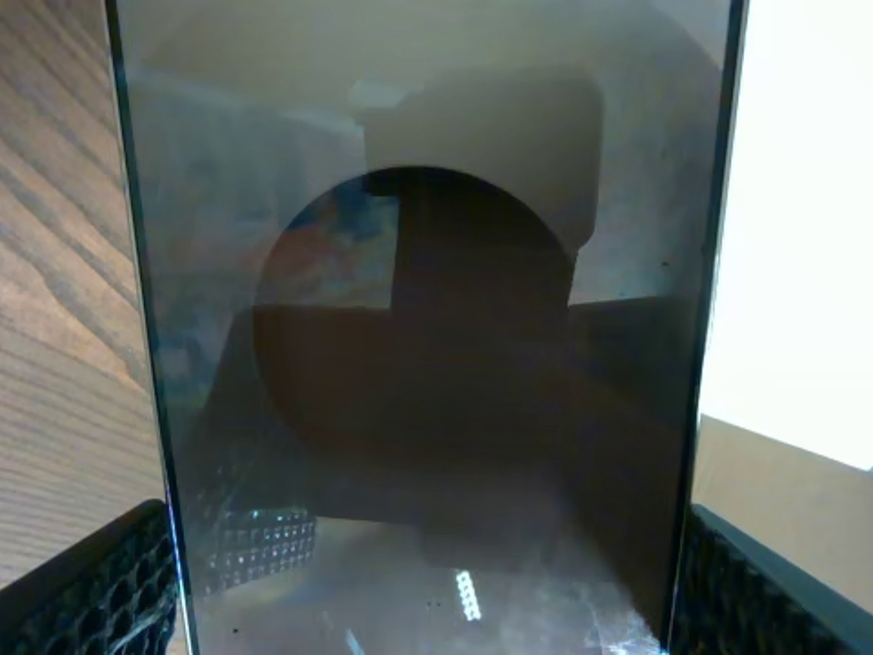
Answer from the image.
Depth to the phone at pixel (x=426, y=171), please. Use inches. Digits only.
3
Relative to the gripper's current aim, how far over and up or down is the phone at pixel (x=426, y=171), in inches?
0 right / 2 up
